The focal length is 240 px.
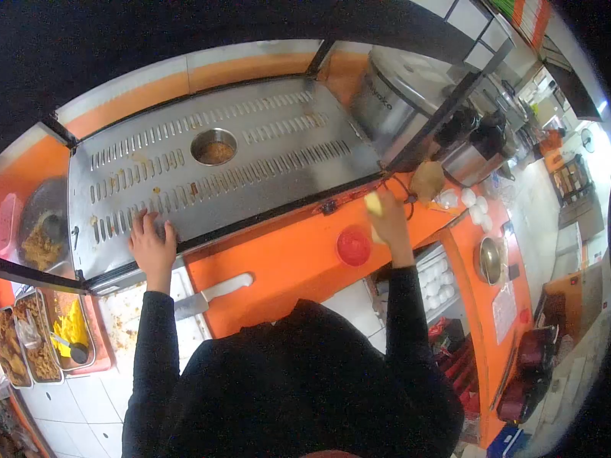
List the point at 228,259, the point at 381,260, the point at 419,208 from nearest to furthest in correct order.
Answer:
the point at 228,259 → the point at 381,260 → the point at 419,208

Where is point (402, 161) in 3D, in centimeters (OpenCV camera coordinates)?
(29.7, -19.6, 64.1)

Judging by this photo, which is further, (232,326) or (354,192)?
(354,192)

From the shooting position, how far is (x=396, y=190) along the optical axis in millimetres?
807

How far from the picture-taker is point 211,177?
0.50 metres

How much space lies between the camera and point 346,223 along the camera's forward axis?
726 millimetres

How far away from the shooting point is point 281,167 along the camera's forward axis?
21.97 inches

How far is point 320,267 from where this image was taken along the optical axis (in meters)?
0.64

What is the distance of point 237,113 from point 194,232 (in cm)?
35.9

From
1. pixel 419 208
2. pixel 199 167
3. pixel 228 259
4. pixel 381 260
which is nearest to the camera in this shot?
pixel 199 167

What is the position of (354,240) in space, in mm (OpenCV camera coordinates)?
(137, 32, 647)

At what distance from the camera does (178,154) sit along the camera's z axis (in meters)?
0.50

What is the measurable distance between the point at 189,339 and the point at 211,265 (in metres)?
0.20

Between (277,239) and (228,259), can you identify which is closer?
(228,259)

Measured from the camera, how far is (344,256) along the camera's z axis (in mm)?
637

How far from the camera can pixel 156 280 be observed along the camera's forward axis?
367 millimetres

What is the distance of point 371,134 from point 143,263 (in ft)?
2.36

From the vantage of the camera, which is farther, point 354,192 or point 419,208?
point 419,208

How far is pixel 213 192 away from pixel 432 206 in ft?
2.53

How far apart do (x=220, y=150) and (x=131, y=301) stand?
18.29 inches

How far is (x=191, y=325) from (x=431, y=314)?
126.9 centimetres

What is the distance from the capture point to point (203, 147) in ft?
1.73

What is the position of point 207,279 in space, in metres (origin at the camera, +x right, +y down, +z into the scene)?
(-0.245, 0.131, 0.547)
